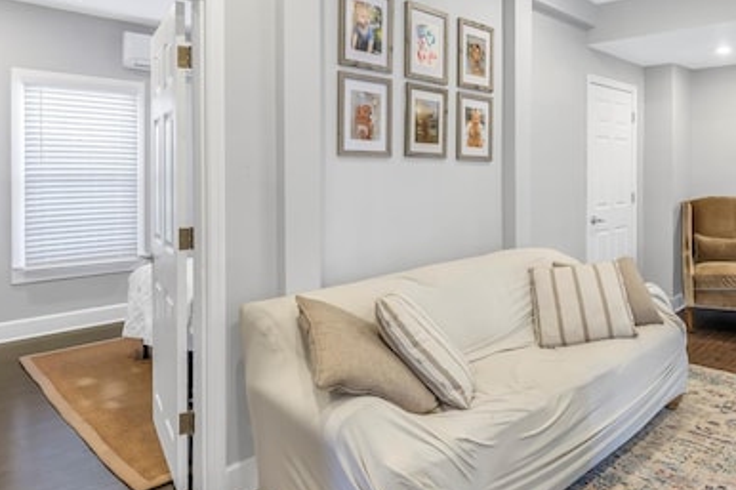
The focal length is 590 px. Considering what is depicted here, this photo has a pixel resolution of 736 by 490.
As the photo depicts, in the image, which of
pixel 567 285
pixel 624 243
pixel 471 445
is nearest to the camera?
pixel 471 445

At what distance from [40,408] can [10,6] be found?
9.98 ft

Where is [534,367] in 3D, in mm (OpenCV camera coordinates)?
(707, 512, 2404)

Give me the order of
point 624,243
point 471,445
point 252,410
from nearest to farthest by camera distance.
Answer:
point 471,445 < point 252,410 < point 624,243

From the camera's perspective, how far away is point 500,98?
11.5 ft

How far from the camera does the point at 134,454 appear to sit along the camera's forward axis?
293 centimetres

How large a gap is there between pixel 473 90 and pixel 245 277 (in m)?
1.74

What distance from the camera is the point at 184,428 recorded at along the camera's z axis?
250 cm

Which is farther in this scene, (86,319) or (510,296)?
(86,319)

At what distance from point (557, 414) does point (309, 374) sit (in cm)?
91

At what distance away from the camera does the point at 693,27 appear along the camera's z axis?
11.7 ft

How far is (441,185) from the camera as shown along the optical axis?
3243 mm

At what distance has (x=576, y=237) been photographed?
4.28m

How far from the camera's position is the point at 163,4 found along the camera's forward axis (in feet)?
15.7

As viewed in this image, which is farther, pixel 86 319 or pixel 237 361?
pixel 86 319

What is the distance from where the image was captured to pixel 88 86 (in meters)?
5.14

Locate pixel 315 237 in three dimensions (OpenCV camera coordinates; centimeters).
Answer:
(-21, -4, 258)

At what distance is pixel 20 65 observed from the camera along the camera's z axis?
4.83 m

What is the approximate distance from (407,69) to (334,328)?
155cm

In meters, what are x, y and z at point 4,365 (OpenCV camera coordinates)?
(-2.31, 0.77, 4.31)

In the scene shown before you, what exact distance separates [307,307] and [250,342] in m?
0.28

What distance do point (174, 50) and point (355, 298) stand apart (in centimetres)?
121

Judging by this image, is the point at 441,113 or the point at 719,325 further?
the point at 719,325
